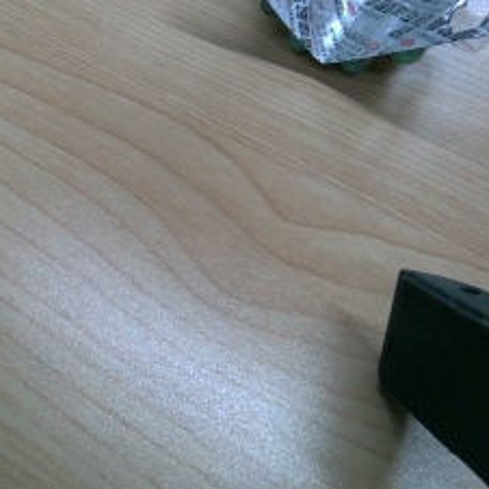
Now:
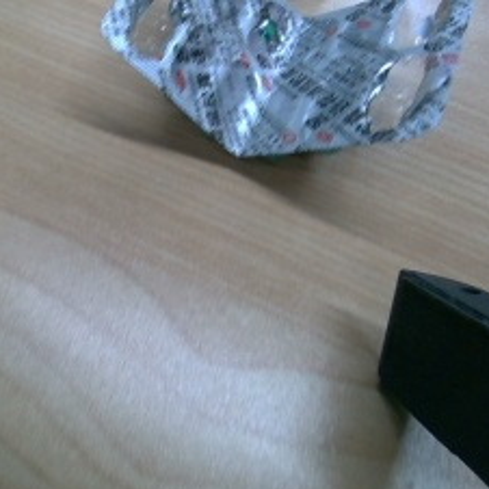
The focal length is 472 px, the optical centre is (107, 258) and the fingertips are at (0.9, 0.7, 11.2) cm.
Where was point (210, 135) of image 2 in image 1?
[301, 41]
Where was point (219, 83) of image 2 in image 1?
[311, 2]
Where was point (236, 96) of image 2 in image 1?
[325, 15]
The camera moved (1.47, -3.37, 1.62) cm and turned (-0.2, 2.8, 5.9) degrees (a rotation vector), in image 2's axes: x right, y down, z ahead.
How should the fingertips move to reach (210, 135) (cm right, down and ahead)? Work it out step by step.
Match in image 1: (301, 41)
Lens distortion: small
Corrected for the turn = (301, 41) rotated by (0.2, -2.8, -5.9) degrees = (252, 25)
Shift in y = 25 - 135 = -110 px
Pixels from centre = 25 - 258 = -233 px
Depth = (focal length * move down - pixels from centre * move ahead) / shift = (472 * (-3.37) - (-233) * 1.62) / (-110) = (-1590.64 - (-377.46)) / (-110) = -1213.18 / (-110) = 11.0 cm
Right of the camera = (x - centre x) * depth / focal length = (210 - 107) * 11.0 / 472 = 2.4 cm
Down from the camera = (y - centre y) * depth / focal length = (135 - 258) * 11.0 / 472 = -2.9 cm
Offset = (right, down, depth) - fingertips = (2.4, -2.9, 11.0) - (0.9, 0.7, 11.2) = (1.5, -3.6, -0.2) cm
Between the fingers? no
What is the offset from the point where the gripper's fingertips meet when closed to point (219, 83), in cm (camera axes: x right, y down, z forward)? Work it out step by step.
Match in image 1: (311, 2)
Lens distortion: small
Corrected for the turn = (311, 2) rotated by (0.2, -2.8, -5.9) degrees = (258, -14)
Shift in y = -14 - 83 = -97 px
Pixels from centre = -14 - 258 = -272 px
Depth = (focal length * move down - pixels from centre * move ahead) / shift = (472 * (-3.37) - (-272) * 1.62) / (-97) = (-1590.64 - (-440.64)) / (-97) = -1150 / (-97) = 11.9 cm
Right of the camera = (x - centre x) * depth / focal length = (219 - 107) * 11.9 / 472 = 2.8 cm
Down from the camera = (y - centre y) * depth / focal length = (83 - 258) * 11.9 / 472 = -4.4 cm
Offset = (right, down, depth) - fingertips = (2.8, -4.4, 11.9) - (0.9, 0.7, 11.2) = (1.9, -5.1, 0.7) cm
Between the fingers? no
